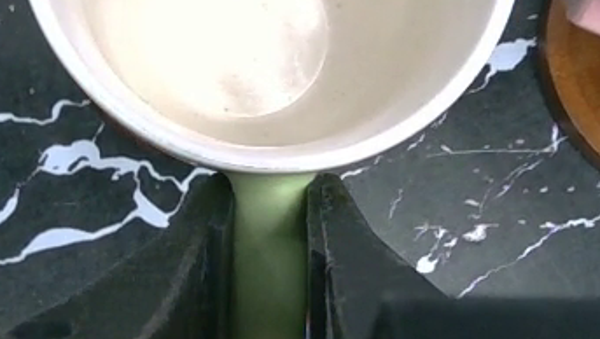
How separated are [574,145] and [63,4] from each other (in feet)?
0.714

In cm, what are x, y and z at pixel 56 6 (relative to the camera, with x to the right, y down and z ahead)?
(-3.7, -2.5, 11.4)

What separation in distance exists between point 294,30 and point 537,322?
0.441 feet

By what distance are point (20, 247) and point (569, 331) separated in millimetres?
253

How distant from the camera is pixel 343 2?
16.0 cm

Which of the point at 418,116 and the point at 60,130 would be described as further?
the point at 60,130

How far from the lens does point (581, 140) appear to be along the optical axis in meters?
0.276

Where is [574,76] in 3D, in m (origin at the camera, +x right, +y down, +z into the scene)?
(0.102, -0.035, 0.278)

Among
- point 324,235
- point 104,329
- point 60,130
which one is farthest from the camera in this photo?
point 60,130

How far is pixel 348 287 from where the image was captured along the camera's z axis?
8.9 cm

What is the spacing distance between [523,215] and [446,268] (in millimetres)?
35

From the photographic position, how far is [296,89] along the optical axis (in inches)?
6.38

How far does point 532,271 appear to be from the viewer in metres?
0.275

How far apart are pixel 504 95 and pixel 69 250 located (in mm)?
167

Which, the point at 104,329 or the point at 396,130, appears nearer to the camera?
the point at 104,329

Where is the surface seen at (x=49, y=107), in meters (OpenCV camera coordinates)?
(-0.089, -0.023, 0.271)

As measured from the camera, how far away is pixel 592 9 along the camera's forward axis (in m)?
0.224

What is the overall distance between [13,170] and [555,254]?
19.5 cm

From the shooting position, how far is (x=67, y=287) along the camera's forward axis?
262 mm

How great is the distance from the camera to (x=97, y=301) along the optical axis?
85mm

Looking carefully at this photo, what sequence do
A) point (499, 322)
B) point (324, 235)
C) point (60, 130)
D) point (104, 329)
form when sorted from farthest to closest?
point (60, 130) > point (324, 235) > point (104, 329) > point (499, 322)

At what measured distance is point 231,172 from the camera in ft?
0.423
